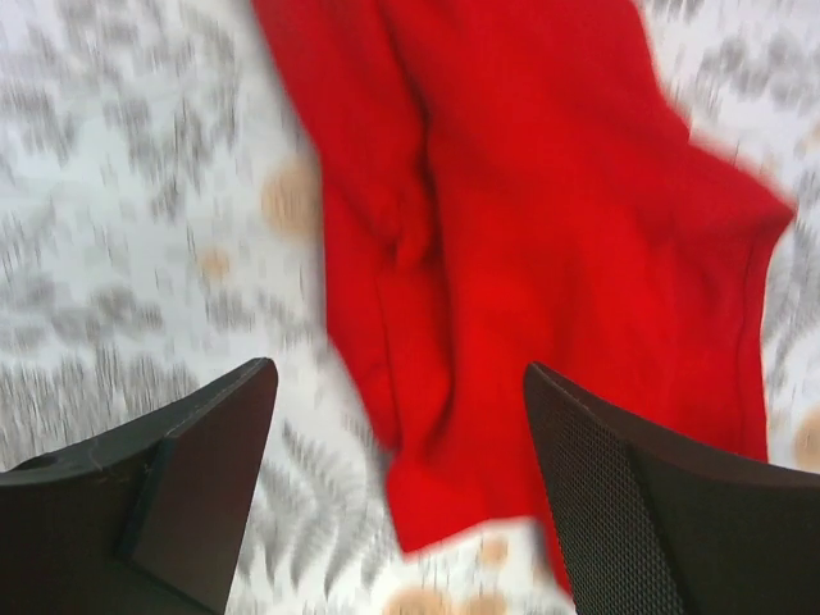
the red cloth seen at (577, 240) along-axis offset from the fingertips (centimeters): 8
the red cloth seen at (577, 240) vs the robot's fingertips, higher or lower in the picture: higher
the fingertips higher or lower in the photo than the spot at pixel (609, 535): higher
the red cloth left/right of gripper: right
